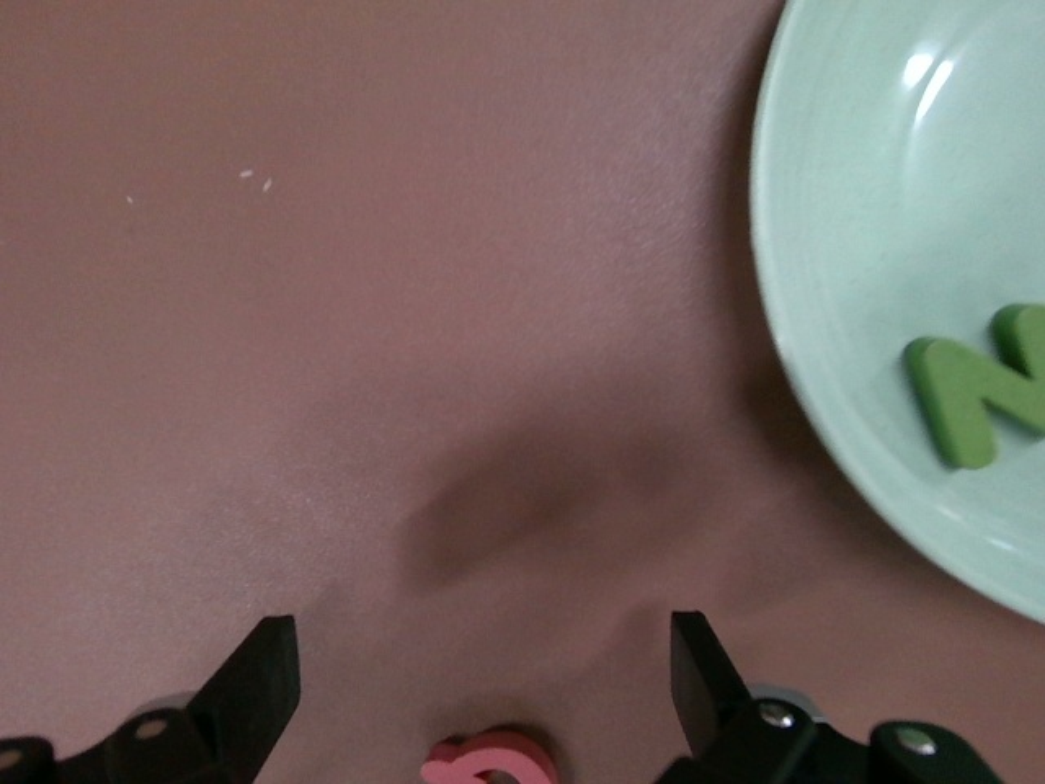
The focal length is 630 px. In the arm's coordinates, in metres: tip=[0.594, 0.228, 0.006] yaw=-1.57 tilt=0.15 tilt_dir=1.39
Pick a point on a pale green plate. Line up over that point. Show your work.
Pale green plate: at (898, 180)
Spot straight below the gripper: (493, 605)
Error right in the image ~ 0.100 m
Error up in the image ~ 0.110 m
Image right, in the arm's axes = (cos(yaw), sin(yaw)) = (cos(-1.57), sin(-1.57)) = (0.001, -1.000)
Image up, in the arm's axes = (-sin(yaw), cos(yaw)) = (1.000, 0.001)
Move = error right * image right + error up * image up = 0.100 * (0.001, -1.000) + 0.110 * (1.000, 0.001) = (0.110, -0.100) m
Goal = tip + move = (0.594, 0.228) + (0.110, -0.100) = (0.704, 0.128) m
Distance to move = sqrt(0.110**2 + (-0.100)**2) = 0.149 m
Lined up to begin with (within 0.02 m)? 0.149 >= 0.02, so no
